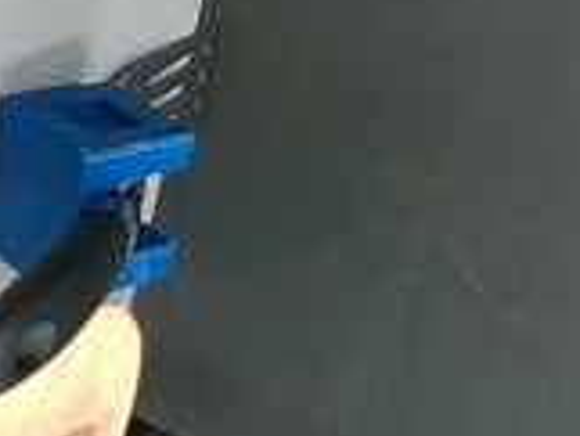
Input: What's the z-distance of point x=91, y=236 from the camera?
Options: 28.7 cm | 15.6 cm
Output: 28.7 cm
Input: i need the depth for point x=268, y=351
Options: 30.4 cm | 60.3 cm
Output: 60.3 cm
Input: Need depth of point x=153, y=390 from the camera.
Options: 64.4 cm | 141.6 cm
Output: 64.4 cm
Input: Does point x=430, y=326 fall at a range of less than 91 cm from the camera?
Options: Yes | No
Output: Yes
